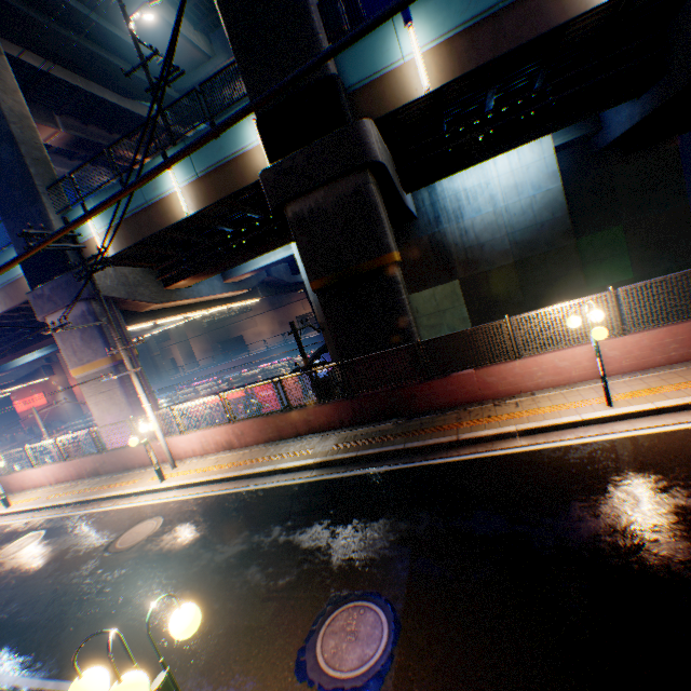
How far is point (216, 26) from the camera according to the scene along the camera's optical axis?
25562mm

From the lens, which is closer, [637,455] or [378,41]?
[637,455]

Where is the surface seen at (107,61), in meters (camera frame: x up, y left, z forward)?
(18.27, 15.29, 22.19)

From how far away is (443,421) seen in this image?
984cm

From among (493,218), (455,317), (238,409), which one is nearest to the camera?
(493,218)

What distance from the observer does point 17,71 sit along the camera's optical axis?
22.6m

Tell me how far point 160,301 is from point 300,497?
15.0 meters

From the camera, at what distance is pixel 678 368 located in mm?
8406

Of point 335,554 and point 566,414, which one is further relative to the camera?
point 566,414

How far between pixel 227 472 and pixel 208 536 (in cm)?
306

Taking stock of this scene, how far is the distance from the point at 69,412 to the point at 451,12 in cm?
5488

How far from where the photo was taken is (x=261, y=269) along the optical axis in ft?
80.9

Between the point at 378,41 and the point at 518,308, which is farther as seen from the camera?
the point at 518,308

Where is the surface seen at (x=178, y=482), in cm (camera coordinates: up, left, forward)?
(-477, 583, 1207)

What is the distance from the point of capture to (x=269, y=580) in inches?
252

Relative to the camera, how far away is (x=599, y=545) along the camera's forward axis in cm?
491

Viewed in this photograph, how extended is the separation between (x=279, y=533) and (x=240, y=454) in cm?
565

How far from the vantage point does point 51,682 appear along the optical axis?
5.77 metres

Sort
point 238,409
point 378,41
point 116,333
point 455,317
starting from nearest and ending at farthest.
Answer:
point 378,41
point 116,333
point 455,317
point 238,409

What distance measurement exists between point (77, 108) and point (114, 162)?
67.0ft

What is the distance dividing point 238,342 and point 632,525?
66.4m

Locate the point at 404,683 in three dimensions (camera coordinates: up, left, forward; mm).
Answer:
(-3976, -691, 4059)

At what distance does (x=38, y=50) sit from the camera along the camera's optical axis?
67.8 ft
